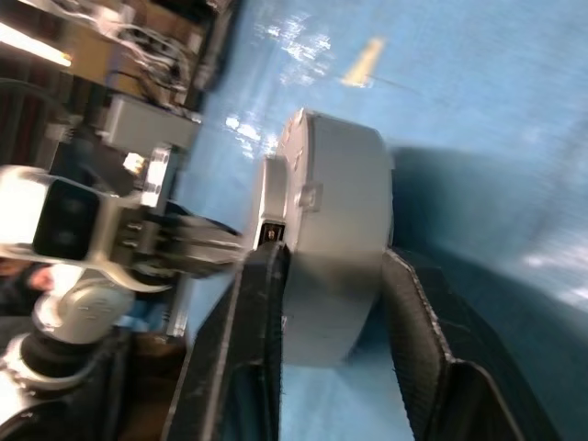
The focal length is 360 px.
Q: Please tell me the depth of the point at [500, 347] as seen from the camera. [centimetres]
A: Estimated at 6.2 centimetres.
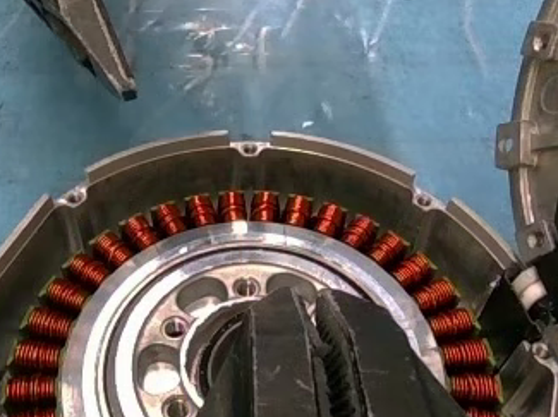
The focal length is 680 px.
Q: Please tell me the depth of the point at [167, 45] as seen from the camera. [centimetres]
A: Estimated at 19.9 centimetres.
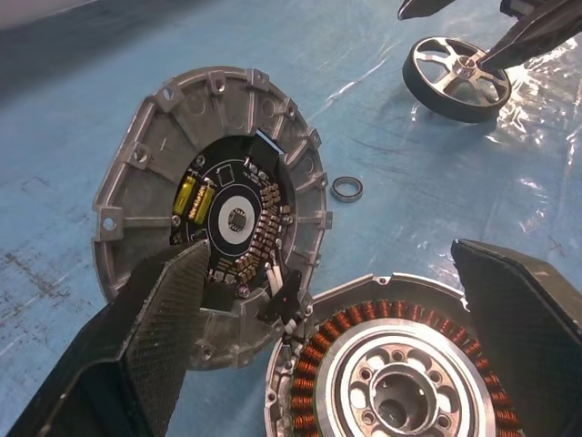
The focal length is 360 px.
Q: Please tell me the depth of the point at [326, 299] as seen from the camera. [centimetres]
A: Estimated at 14.5 centimetres.
